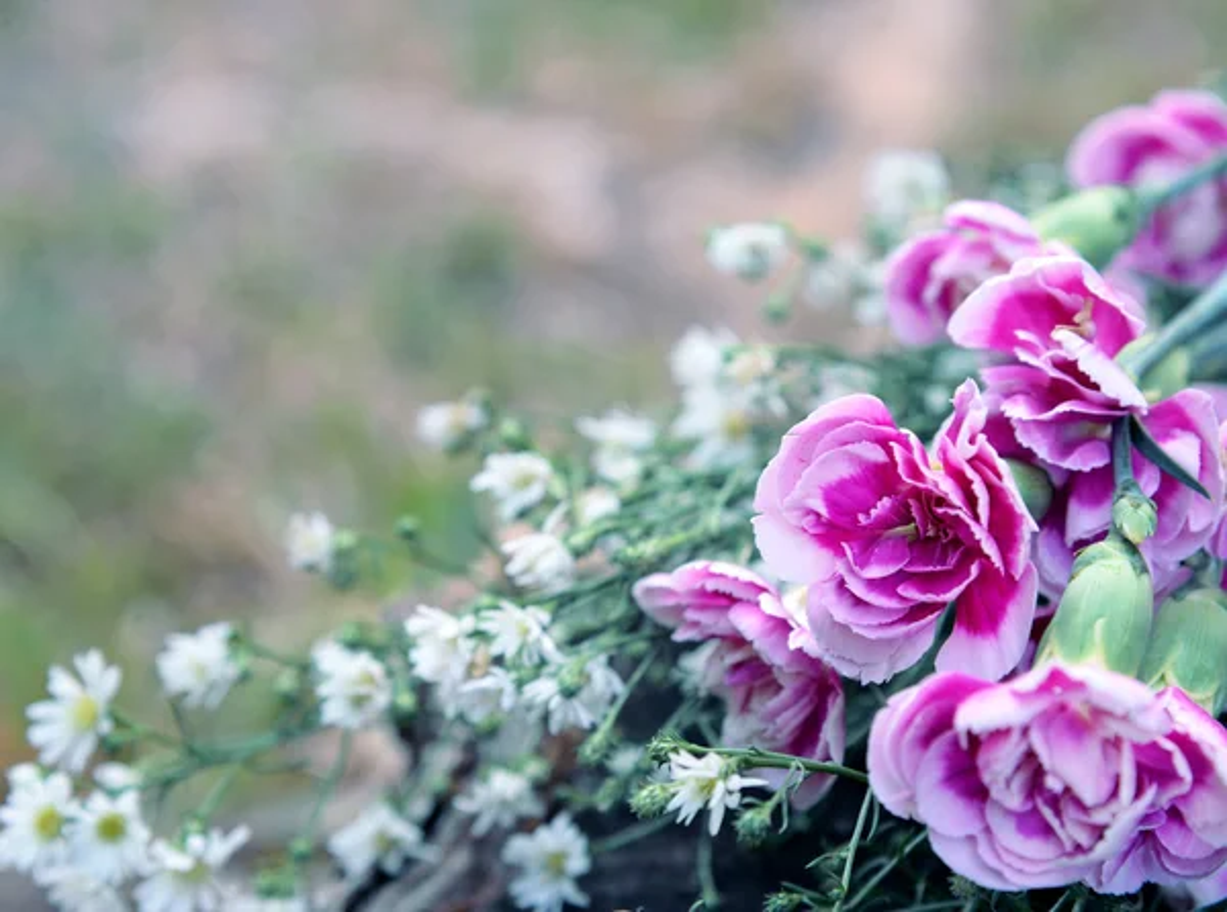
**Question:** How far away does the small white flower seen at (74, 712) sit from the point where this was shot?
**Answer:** ~15.8 inches

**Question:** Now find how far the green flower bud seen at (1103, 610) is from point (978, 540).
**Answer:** ~0.8 inches

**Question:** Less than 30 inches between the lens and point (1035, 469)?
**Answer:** Yes

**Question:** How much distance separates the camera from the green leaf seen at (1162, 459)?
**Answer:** ~12.9 inches

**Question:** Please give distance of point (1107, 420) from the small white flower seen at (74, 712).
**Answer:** ~7.9 inches

